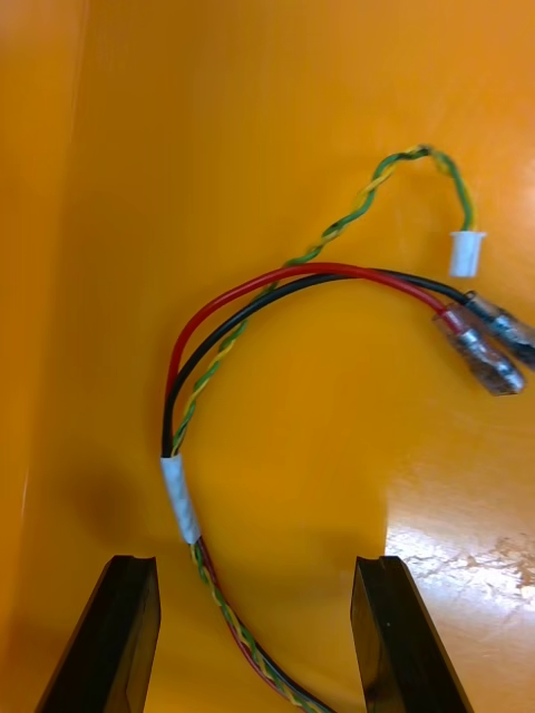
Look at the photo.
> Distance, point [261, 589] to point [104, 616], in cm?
Approx. 4.3 cm
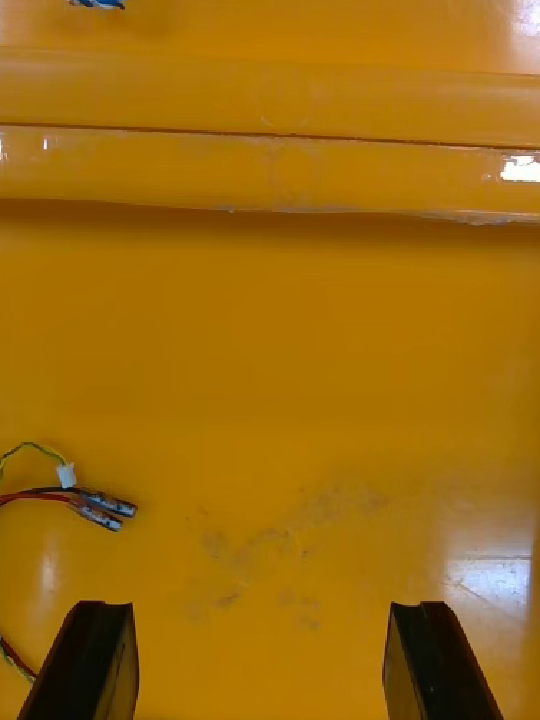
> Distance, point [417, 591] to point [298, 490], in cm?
Approx. 7.1 cm
